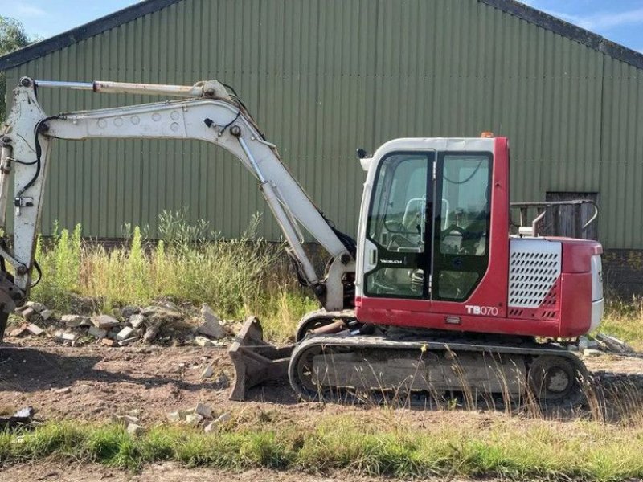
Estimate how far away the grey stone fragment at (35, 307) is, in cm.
913.3
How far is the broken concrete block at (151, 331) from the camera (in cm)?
864.1
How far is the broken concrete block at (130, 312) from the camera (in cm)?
928.9
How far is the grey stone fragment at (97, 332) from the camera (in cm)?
864.8
